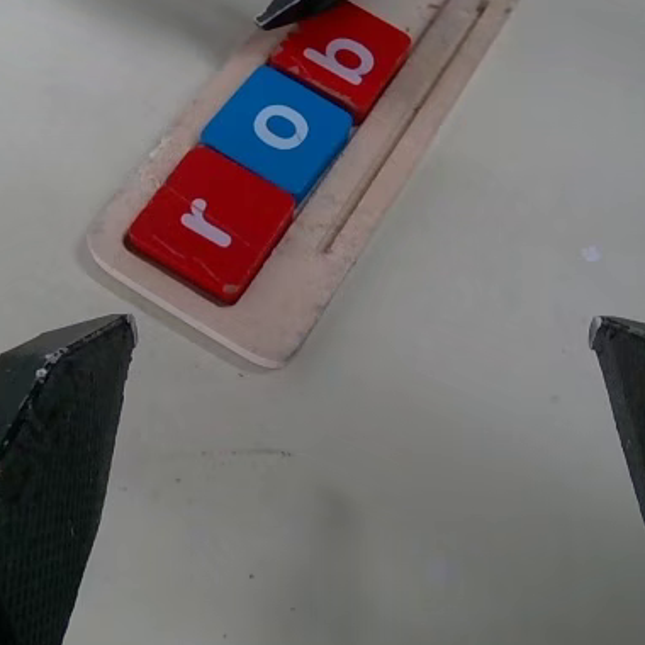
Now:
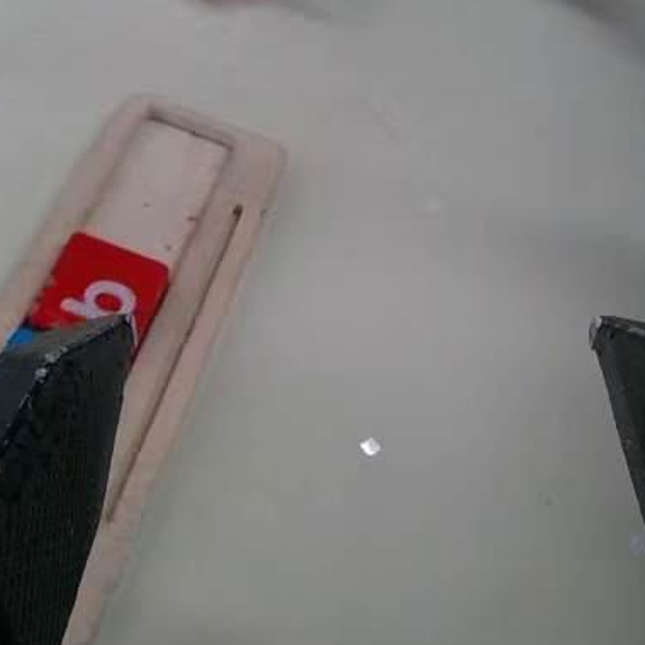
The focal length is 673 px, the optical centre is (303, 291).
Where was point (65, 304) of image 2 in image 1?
[306, 53]
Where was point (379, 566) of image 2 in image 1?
[583, 363]
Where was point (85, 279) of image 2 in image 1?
[328, 37]
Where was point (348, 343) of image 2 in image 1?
[579, 152]
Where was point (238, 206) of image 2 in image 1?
[483, 0]
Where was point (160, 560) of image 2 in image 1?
[366, 303]
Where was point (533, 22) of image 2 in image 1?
out of view
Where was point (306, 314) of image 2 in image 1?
[538, 117]
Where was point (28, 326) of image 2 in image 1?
[270, 69]
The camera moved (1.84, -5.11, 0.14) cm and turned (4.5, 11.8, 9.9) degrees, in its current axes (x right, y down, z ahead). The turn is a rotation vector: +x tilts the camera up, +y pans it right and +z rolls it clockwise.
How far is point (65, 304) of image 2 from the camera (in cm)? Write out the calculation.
In image 1: (306, 53)
Lens distortion: small
Corrected for the turn = (306, 53) rotated by (-4.5, -11.8, -9.9) degrees = (131, 120)
Shift in y = 120 - 304 = -184 px
Pixels from centre = 120 - 291 = -171 px
Depth = (focal length × move down - pixels from centre × move ahead) / shift = (673 × (-5.11) - (-171) × 0.14) / (-184) = (-3439.03 - (-23.94)) / (-184) = -3415.09 / (-184) = 18.6 cm
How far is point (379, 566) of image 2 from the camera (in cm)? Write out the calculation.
In image 1: (583, 363)
Lens distortion: small
Corrected for the turn = (583, 363) rotated by (-4.5, -11.8, -9.9) degrees = (445, 375)
Shift in y = 375 - 566 = -191 px
Pixels from centre = 375 - 291 = 84 px
Depth = (focal length × move down - pixels from centre × move ahead) / shift = (673 × (-5.11) - 84 × 0.14) / (-191) = (-3439.03 - 11.76) / (-191) = -3450.79 / (-191) = 18.1 cm
